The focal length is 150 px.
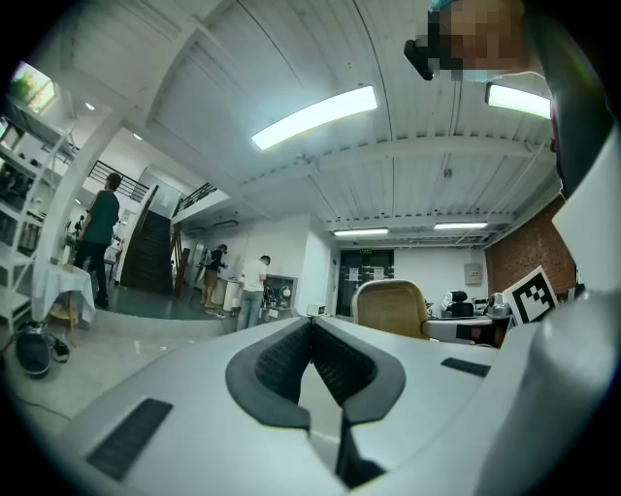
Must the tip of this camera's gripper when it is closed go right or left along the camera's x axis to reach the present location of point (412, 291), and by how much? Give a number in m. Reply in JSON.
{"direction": "right", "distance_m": 0.169}

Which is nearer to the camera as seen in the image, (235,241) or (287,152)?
(287,152)

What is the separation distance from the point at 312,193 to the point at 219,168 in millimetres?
1821

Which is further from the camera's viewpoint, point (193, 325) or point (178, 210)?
point (178, 210)

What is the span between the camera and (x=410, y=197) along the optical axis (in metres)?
2.430

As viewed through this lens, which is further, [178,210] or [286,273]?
[178,210]

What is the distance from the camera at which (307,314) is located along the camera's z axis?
3089mm

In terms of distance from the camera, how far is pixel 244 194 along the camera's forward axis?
2687 mm

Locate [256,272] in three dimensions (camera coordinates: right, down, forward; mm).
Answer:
(-979, 499, 2627)

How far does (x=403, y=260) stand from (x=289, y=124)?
507.3 centimetres

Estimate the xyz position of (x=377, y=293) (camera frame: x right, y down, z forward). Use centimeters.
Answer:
(12.4, 8.5, 24.6)

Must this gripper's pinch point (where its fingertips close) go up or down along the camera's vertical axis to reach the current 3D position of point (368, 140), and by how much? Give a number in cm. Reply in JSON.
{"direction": "up", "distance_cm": 139.1}

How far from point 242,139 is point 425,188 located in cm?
305.7

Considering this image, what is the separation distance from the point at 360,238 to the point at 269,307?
3.466 metres

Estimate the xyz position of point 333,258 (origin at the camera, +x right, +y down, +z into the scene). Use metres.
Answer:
(0.806, 0.415, 4.921)

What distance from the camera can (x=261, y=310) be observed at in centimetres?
311.3

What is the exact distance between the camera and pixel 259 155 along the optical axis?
78.21 inches

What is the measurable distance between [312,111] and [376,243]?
4.434 m

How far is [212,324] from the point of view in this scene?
220.9 cm

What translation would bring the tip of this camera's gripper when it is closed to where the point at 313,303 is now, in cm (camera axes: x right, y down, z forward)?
(9.2, 124.3, 305.4)

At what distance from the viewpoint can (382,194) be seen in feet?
8.285

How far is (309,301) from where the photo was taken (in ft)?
10.586

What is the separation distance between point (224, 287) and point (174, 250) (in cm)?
254.2

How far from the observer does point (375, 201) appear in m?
2.792

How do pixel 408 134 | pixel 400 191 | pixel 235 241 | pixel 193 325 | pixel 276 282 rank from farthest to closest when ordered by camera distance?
pixel 235 241, pixel 276 282, pixel 400 191, pixel 193 325, pixel 408 134

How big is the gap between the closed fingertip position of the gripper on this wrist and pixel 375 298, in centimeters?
17.9

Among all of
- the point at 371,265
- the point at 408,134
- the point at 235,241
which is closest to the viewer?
the point at 408,134
